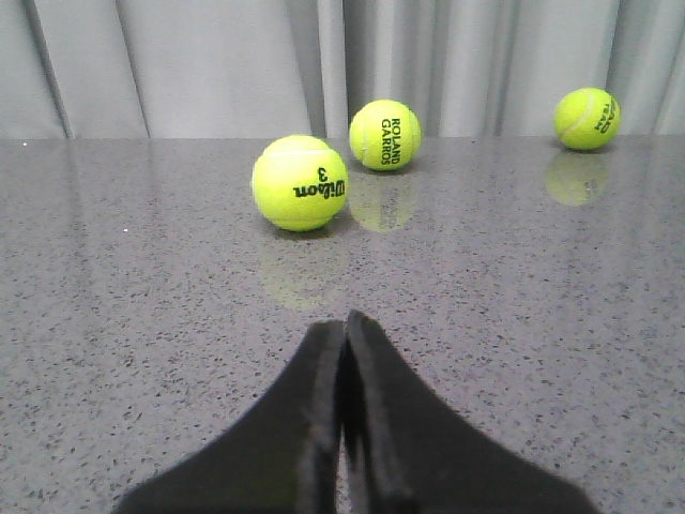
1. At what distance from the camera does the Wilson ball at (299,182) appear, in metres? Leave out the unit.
0.346
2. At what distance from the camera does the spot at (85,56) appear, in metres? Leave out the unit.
0.596
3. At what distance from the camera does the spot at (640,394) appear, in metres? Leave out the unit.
0.224
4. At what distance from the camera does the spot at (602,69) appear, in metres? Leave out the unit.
0.622
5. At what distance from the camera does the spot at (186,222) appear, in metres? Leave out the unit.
0.405
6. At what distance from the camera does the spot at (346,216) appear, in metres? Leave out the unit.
0.411
